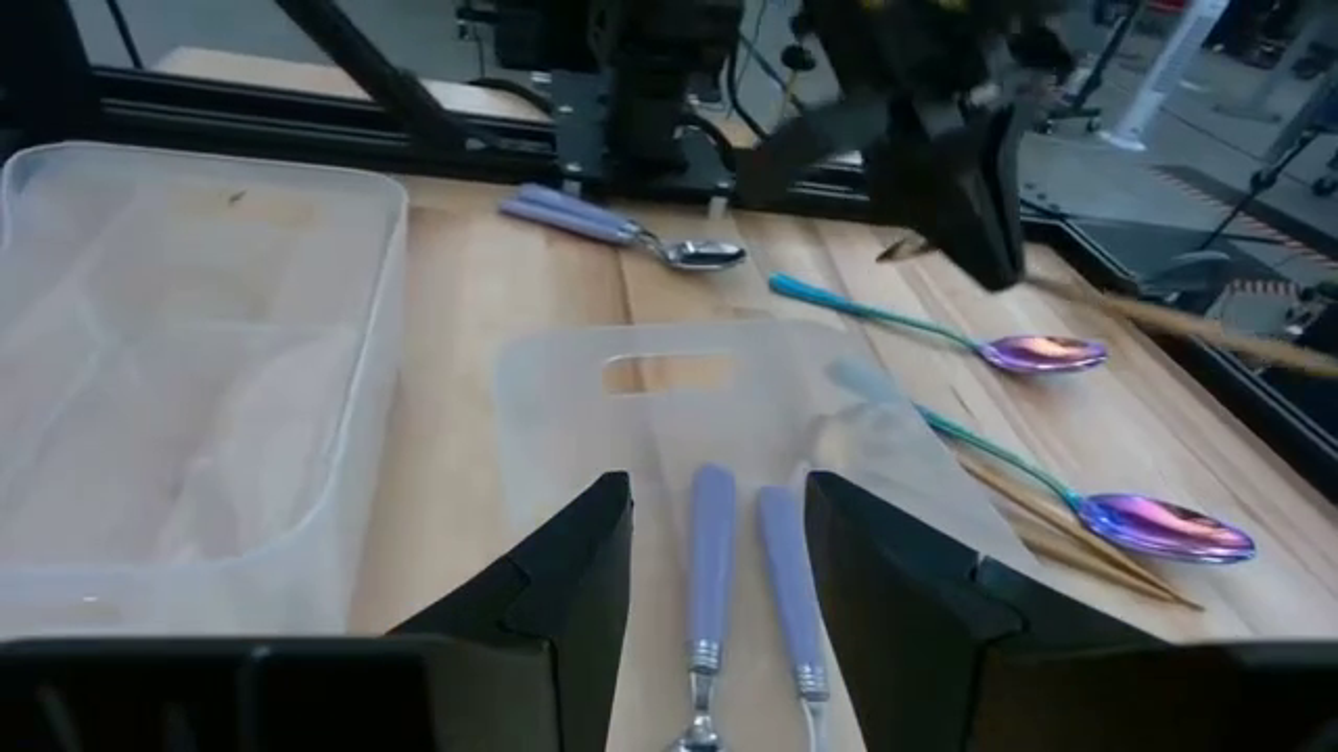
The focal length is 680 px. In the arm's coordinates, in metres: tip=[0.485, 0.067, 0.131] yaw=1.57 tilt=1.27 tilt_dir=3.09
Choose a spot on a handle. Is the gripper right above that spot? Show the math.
Handle: at (713, 481)
Where the gripper would land: below the image
Offset right in the image ≈ 0.035 m
Offset up in the image ≈ 0.134 m
Image right, in the arm's axes = (cos(yaw), sin(yaw)) = (cos(1.57), sin(1.57)) = (0.001, 1.000)
Image up, in the arm's axes = (-sin(yaw), cos(yaw)) = (-1.000, 0.001)
Move = offset right · image right + offset up · image up = 0.035 · (0.001, 1.000) + 0.134 · (-1.000, 0.001) = (-0.134, 0.035) m
New position = tip + move = (0.485, 0.067) + (-0.134, 0.035) = (0.351, 0.102) m
Distance to move = √((-0.134)² + 0.035²) = 0.138 m
Lined up (within 0.02 m)? 0.138 ≥ 0.02, so no
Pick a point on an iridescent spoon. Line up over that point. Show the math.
Iridescent spoon: at (1025, 354)
Where the gripper would land: below the image
Offset right in the image ≈ 0.241 m
Offset up in the image ≈ 0.271 m
Image right, in the arm's axes = (cos(yaw), sin(yaw)) = (cos(1.57), sin(1.57)) = (0.001, 1.000)
Image up, in the arm's axes = (-sin(yaw), cos(yaw)) = (-1.000, 0.001)
Move = offset right · image right + offset up · image up = 0.241 · (0.001, 1.000) + 0.271 · (-1.000, 0.001) = (-0.271, 0.241) m
New position = tip + move = (0.485, 0.067) + (-0.271, 0.241) = (0.214, 0.308) m
Distance to move = √((-0.271)² + 0.241²) = 0.363 m
Already lined up (within 0.02 m)? 0.363 ≥ 0.02, so no
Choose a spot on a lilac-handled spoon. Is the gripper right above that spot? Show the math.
Lilac-handled spoon: at (540, 205)
Where the gripper would land: below the image
Offset right in the image ≈ -0.076 m
Offset up in the image ≈ 0.363 m
Image right, in the arm's axes = (cos(yaw), sin(yaw)) = (cos(1.57), sin(1.57)) = (0.001, 1.000)
Image up, in the arm's axes = (-sin(yaw), cos(yaw)) = (-1.000, 0.001)
Move = offset right · image right + offset up · image up = -0.076 · (0.001, 1.000) + 0.363 · (-1.000, 0.001) = (-0.363, -0.076) m
New position = tip + move = (0.485, 0.067) + (-0.363, -0.076) = (0.122, -0.009) m
Distance to move = √((-0.363)² + (-0.076)²) = 0.371 m
Lined up (within 0.02 m)? 0.371 ≥ 0.02, so no
